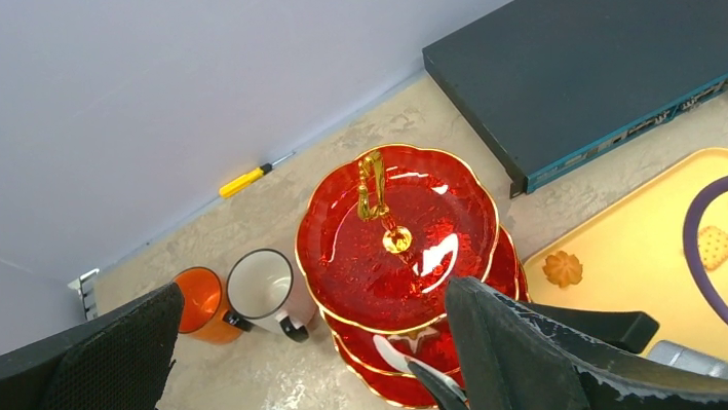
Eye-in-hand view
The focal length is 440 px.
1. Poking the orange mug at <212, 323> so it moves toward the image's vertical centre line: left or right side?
left
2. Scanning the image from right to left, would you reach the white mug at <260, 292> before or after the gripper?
after
